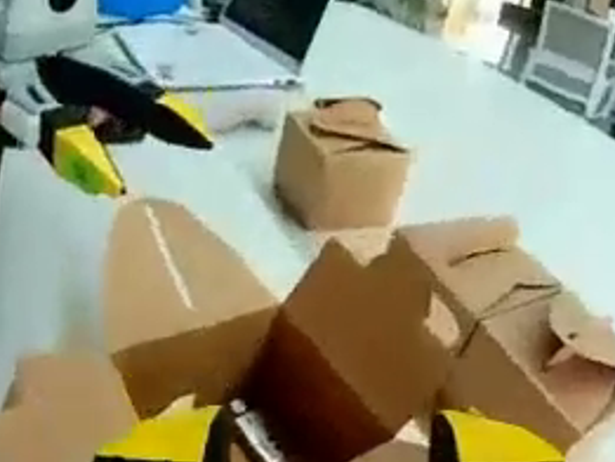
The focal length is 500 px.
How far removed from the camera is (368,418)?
0.22 metres

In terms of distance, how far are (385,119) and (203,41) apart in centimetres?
39.2

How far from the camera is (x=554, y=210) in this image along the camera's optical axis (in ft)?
1.99

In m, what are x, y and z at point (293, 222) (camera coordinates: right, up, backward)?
(-0.013, 0.008, -0.474)

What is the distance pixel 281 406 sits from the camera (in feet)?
0.92

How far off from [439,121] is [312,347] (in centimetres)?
63.9

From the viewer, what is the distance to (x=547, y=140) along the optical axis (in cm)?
85.1

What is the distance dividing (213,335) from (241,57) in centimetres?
68.0

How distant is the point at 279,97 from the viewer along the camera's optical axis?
0.64 m

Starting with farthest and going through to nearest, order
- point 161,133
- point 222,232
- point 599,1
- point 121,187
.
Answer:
1. point 599,1
2. point 222,232
3. point 161,133
4. point 121,187

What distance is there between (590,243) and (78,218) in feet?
1.88

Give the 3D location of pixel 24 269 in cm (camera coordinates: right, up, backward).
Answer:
(-22.1, -3.5, -34.5)

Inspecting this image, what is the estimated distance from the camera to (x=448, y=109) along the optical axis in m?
0.87

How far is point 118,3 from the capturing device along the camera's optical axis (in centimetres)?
105.1

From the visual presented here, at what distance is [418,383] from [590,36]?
276.4 centimetres

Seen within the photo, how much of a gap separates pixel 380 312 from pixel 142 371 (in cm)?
12.0

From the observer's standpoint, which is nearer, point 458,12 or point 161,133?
point 161,133

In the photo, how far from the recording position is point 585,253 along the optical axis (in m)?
0.53

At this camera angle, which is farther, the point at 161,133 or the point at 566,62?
the point at 566,62

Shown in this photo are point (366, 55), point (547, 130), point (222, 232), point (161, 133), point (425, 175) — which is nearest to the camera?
point (161, 133)

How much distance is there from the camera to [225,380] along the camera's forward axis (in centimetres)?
27.6

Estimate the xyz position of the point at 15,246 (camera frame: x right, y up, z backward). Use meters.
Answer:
(-0.242, -0.018, -0.362)

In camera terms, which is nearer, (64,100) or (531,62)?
(64,100)
